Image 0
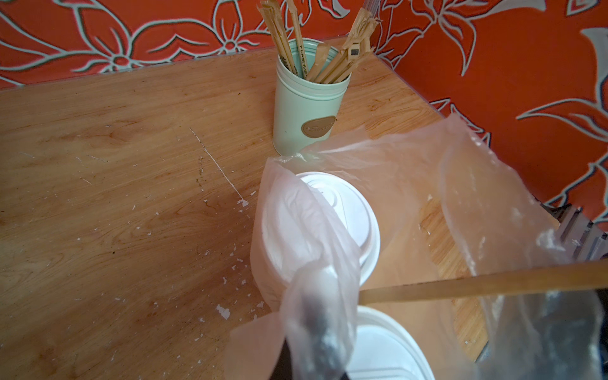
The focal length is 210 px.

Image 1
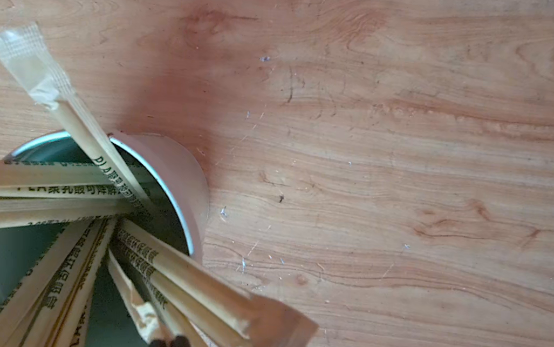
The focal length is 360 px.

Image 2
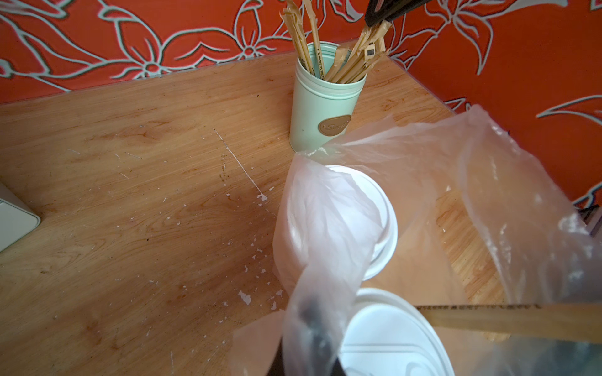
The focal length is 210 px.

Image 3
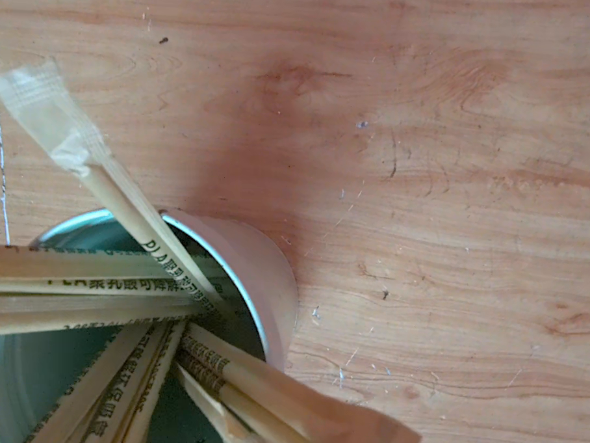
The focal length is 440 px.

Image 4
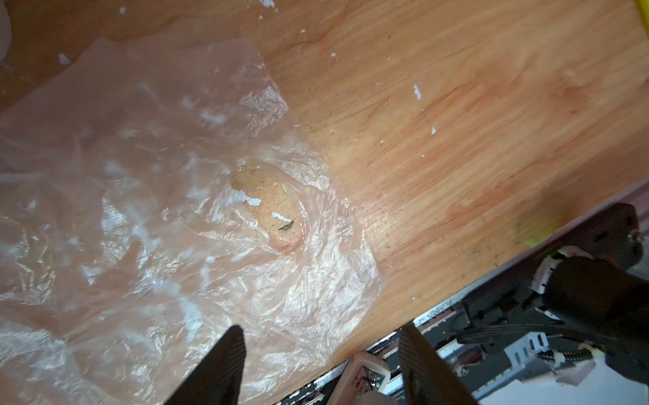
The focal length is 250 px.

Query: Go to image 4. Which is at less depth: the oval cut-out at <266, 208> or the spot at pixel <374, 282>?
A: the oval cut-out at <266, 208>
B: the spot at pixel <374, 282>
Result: A
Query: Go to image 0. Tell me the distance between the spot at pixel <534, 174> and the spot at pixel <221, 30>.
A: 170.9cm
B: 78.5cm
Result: B
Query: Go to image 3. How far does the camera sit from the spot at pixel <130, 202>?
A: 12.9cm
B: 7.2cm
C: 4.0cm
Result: A
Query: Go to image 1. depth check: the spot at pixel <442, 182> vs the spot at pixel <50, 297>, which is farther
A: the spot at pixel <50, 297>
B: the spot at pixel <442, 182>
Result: B
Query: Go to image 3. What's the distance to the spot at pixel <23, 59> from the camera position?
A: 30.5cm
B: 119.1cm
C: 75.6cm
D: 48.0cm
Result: A
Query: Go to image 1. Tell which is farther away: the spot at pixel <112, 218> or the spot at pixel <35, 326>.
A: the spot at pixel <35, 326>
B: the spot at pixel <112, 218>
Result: B
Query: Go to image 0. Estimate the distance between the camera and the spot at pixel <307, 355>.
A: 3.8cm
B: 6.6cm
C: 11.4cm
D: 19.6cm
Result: B
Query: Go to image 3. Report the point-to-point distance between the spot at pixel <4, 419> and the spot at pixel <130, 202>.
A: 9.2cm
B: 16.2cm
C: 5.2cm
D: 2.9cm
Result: A
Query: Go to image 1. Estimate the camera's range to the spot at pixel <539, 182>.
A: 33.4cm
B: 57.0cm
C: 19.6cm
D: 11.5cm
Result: A
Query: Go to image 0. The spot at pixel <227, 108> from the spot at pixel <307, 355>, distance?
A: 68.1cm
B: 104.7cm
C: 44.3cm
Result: C
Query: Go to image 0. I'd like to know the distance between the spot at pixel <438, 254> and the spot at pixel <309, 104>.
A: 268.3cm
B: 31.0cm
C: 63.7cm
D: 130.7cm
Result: B
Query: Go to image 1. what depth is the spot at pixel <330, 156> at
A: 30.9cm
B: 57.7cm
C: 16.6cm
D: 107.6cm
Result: A
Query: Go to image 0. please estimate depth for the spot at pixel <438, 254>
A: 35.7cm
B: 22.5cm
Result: A
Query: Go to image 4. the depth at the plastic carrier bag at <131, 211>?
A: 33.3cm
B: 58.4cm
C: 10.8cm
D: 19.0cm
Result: D
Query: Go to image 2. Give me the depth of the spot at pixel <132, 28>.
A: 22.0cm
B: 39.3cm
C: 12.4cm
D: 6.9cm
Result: B
